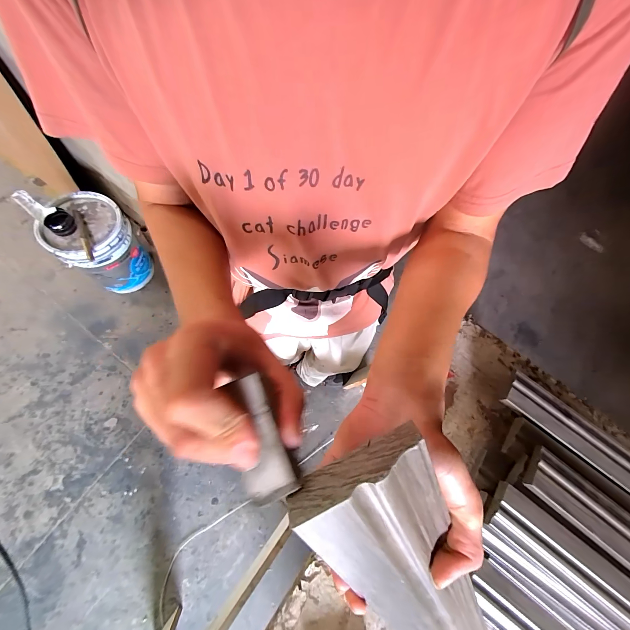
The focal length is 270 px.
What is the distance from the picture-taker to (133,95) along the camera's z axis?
0.648ft

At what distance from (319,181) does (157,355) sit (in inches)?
7.06

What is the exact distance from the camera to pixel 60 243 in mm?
1086

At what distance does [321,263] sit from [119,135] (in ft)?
0.724

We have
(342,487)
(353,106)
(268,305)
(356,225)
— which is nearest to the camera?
(342,487)

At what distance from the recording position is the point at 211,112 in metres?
0.186

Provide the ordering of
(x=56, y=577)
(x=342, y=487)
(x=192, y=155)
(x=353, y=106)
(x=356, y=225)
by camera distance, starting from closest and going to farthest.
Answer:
(x=342, y=487) → (x=353, y=106) → (x=192, y=155) → (x=356, y=225) → (x=56, y=577)

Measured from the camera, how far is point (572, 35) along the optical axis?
0.496 feet

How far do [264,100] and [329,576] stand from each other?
24.95 inches

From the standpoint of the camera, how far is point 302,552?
1.234 m

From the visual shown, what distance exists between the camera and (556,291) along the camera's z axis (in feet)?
6.495

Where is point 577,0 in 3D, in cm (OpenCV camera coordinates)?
(13.5, -16.2, 14.1)

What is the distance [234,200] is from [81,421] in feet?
4.916

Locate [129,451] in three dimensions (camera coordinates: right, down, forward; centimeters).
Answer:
(-82.6, 60.7, 121.7)

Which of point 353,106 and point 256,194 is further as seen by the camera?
point 256,194

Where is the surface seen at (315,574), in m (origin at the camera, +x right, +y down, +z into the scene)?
(0.000, 0.429, 0.453)

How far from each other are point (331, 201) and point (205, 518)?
1409mm

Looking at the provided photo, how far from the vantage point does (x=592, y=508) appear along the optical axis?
463 millimetres

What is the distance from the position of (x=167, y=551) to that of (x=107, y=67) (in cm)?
152.3

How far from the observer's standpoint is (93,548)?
1.083 meters

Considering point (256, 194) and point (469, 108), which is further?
point (256, 194)

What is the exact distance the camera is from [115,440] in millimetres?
1205
